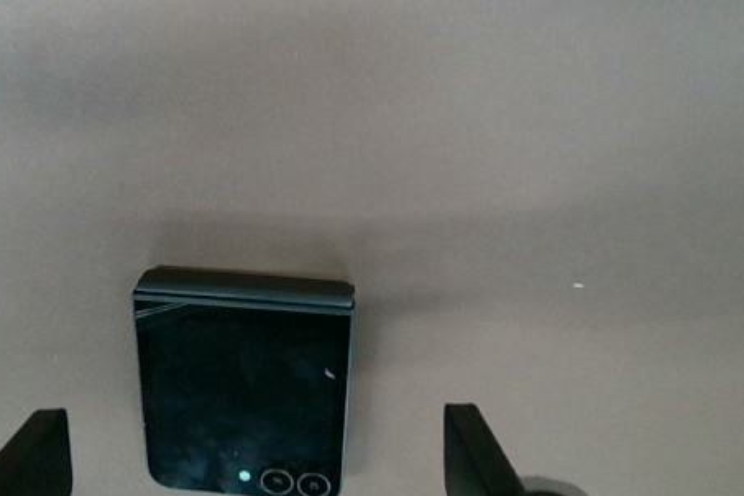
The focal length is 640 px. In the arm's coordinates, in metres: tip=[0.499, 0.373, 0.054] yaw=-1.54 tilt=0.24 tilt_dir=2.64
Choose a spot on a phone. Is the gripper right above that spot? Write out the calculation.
Phone: at (242, 352)
Spot straight below the gripper: (279, 336)
Offset right in the picture ≈ -0.012 m
Offset up in the picture ≈ -0.006 m
Picture right, in the arm's axes = (cos(yaw), sin(yaw)) = (cos(-1.54), sin(-1.54)) = (0.031, -1.000)
Picture up, in the arm's axes = (-sin(yaw), cos(yaw)) = (1.000, 0.031)
Move = offset right × picture right + offset up × picture up = -0.012 × (0.031, -1.000) + (-0.006) × (1.000, 0.031) = (-0.006, 0.012) m
Target = tip + move = (0.499, 0.373) + (-0.006, 0.012) = (0.493, 0.385) m
Length of the move = √((-0.006)² + 0.012²) = 0.013 m
Lined up (within 0.02 m)? 0.013 < 0.02, so yes
